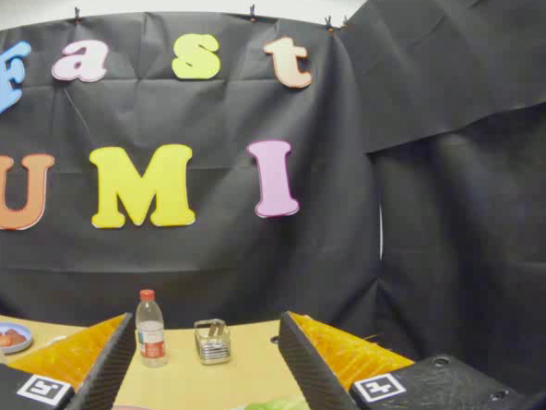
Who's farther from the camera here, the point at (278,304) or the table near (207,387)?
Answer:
the point at (278,304)
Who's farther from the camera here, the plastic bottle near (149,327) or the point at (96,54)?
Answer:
the point at (96,54)
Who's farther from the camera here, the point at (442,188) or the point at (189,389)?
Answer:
the point at (442,188)
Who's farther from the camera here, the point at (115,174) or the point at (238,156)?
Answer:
the point at (238,156)
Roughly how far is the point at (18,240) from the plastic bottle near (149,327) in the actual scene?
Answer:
25.5 inches
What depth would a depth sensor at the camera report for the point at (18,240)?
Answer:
29.0 inches
